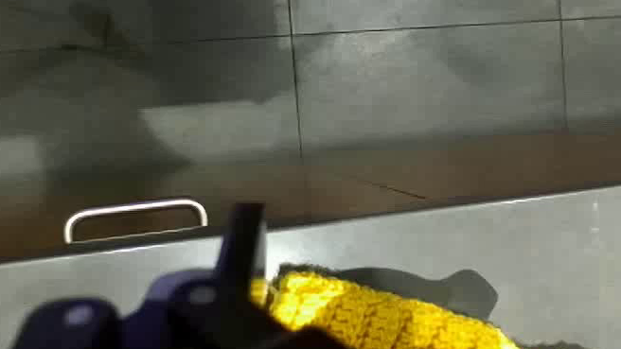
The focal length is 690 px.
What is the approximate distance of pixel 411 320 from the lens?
42.8 cm

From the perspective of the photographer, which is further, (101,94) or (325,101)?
(325,101)

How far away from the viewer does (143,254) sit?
1.339 feet

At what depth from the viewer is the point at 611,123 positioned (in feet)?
5.035

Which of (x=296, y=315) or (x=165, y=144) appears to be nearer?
(x=296, y=315)

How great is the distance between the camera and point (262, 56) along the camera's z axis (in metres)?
1.330

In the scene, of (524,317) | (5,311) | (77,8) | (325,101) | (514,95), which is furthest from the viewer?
(514,95)

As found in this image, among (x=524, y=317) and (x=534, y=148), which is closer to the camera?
(x=524, y=317)

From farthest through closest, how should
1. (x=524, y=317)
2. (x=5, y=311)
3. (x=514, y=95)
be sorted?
1. (x=514, y=95)
2. (x=524, y=317)
3. (x=5, y=311)

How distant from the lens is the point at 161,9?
127.6cm

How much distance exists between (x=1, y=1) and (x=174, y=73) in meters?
0.315

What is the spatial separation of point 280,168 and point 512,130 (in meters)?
0.512

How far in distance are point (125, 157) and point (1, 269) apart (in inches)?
35.98

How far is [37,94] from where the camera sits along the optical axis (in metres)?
1.237

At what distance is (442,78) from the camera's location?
142.9 centimetres

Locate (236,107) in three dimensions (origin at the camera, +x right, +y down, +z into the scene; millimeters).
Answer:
(-141, -129, 1325)

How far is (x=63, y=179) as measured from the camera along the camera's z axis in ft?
4.135

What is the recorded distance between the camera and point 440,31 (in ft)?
4.666

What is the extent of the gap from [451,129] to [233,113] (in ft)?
1.492

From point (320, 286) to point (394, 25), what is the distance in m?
1.053

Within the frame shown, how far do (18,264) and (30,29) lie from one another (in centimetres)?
94.6

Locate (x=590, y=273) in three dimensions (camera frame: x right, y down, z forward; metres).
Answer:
(0.197, 0.070, 0.485)

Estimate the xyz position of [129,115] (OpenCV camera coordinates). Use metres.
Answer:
(-0.331, -0.108, 1.278)
